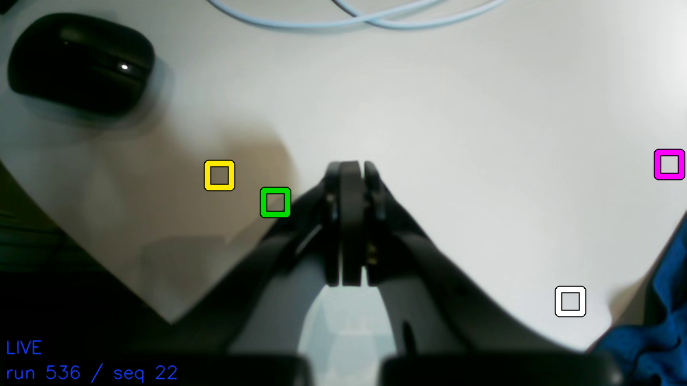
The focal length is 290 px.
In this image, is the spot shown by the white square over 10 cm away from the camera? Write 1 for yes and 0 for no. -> 1
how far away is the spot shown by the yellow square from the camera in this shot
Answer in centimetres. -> 18.7 cm
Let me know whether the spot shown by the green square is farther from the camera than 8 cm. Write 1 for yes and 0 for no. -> 1
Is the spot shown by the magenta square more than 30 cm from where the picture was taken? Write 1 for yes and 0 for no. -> 0
